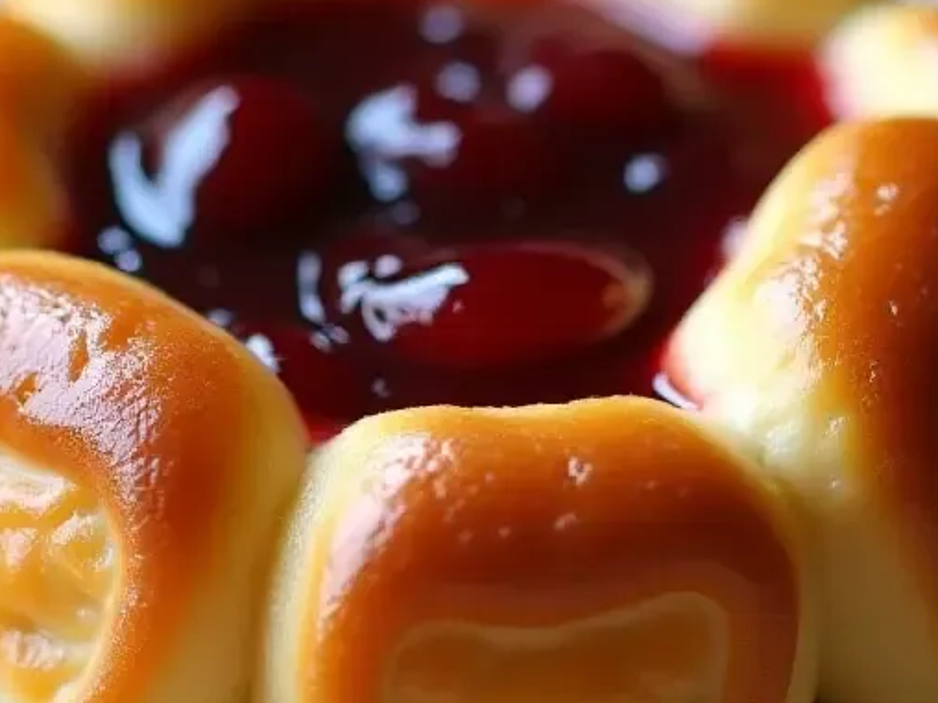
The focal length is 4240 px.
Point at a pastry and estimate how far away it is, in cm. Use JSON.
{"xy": [468, 491], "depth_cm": 27.8}
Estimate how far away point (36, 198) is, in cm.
31.2
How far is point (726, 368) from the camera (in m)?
0.293
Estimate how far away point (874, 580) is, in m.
0.289
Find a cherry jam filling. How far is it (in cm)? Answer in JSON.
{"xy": [438, 190], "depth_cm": 31.6}
